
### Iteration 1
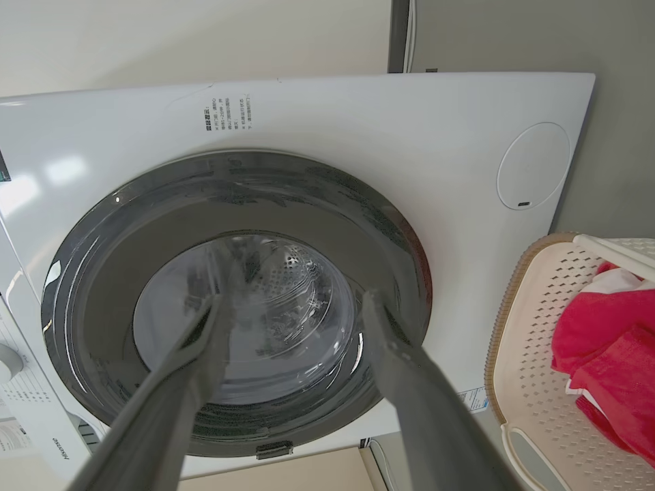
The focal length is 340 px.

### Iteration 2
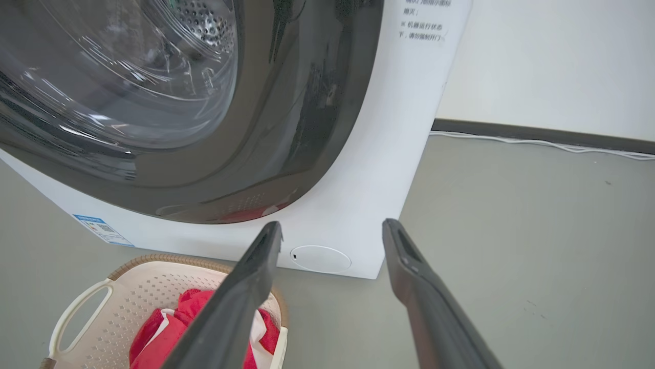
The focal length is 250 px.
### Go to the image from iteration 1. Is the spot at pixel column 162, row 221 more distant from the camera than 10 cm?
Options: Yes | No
Yes

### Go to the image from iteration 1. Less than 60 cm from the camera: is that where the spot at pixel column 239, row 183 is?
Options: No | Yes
Yes

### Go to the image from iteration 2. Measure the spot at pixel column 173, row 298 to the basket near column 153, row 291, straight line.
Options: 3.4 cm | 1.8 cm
3.4 cm

